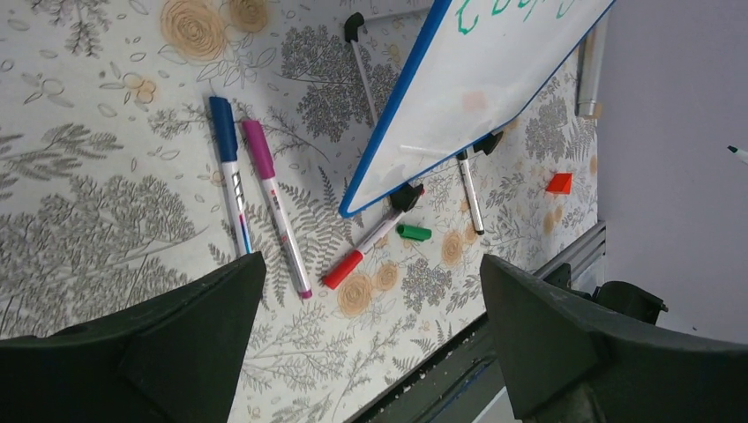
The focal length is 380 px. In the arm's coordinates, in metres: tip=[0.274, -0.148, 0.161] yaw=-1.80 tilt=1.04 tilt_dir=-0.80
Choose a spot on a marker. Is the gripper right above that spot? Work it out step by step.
Marker: pixel (253, 128)
Spot straight below the gripper: (224, 232)
Offset right in the picture: about 0.017 m
Offset up in the picture: about 0.071 m
Picture right, in the arm's axes = (cos(yaw), sin(yaw)) = (cos(-1.80), sin(-1.80)) = (-0.227, -0.974)
Picture up, in the arm's axes = (-sin(yaw), cos(yaw)) = (0.974, -0.227)
Move = offset right * picture right + offset up * picture up = 0.017 * (-0.227, -0.974) + 0.071 * (0.974, -0.227) = (0.065, -0.033) m
Target = tip + move = (0.274, -0.148) + (0.065, -0.033) = (0.339, -0.181) m
Length of the move = sqrt(0.065^2 + (-0.033)^2) = 0.073 m
Lined up (within 0.02 m)? 0.073 >= 0.02, so no
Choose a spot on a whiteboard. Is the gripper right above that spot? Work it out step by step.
Whiteboard: pixel (494, 44)
Spot straight below the gripper: (224, 232)
Offset right in the picture: about 0.124 m
Offset up in the picture: about 0.122 m
Picture right, in the arm's axes = (cos(yaw), sin(yaw)) = (cos(-1.80), sin(-1.80)) = (-0.227, -0.974)
Picture up, in the arm's axes = (-sin(yaw), cos(yaw)) = (0.974, -0.227)
Move = offset right * picture right + offset up * picture up = 0.124 * (-0.227, -0.974) + 0.122 * (0.974, -0.227) = (0.091, -0.148) m
Target = tip + move = (0.274, -0.148) + (0.091, -0.148) = (0.365, -0.296) m
Length of the move = sqrt(0.091^2 + (-0.148)^2) = 0.174 m
Lined up (within 0.02 m)? 0.174 >= 0.02, so no
